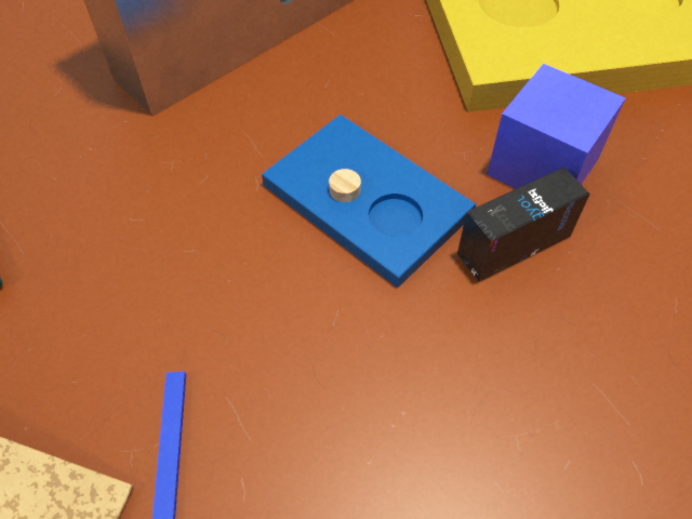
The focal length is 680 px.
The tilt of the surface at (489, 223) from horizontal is 0 degrees.
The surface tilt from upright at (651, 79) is 0 degrees.
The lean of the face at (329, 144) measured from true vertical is 90 degrees.
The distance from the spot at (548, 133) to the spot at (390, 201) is 85 mm.
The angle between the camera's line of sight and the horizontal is 56 degrees.
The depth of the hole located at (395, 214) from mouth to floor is 4 mm.
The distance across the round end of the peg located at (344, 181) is 16 mm.
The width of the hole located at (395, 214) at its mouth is 28 mm.
